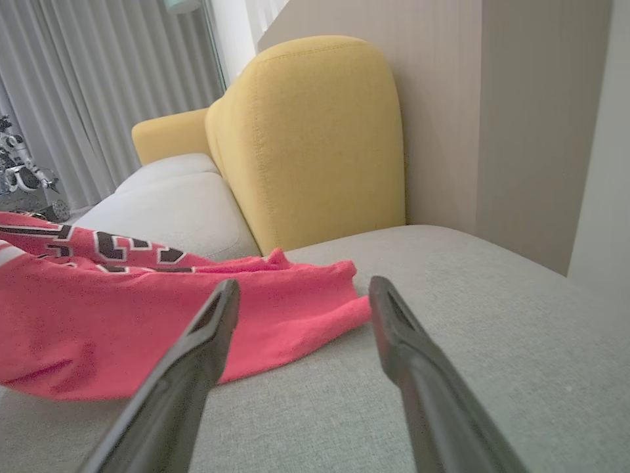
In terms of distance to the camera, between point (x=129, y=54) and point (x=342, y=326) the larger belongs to point (x=129, y=54).
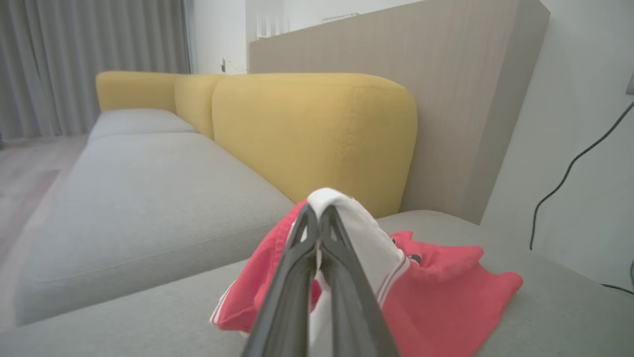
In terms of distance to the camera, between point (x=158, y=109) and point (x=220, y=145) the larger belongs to point (x=158, y=109).
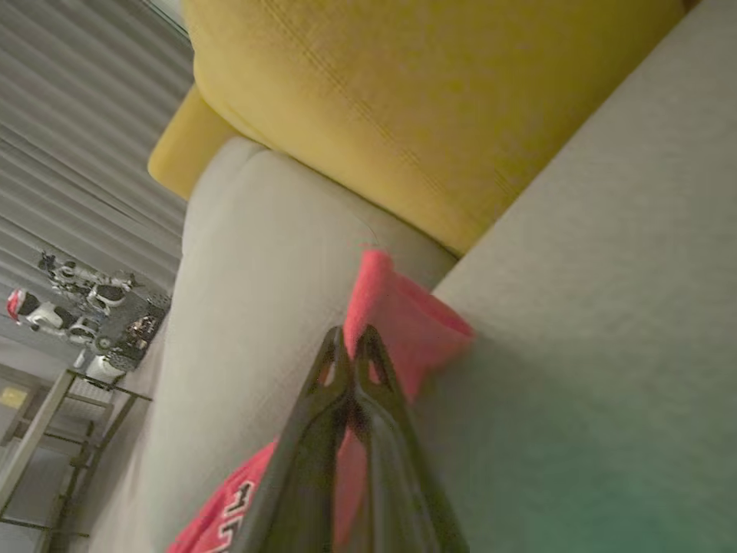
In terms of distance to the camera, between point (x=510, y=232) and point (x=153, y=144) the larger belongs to point (x=153, y=144).
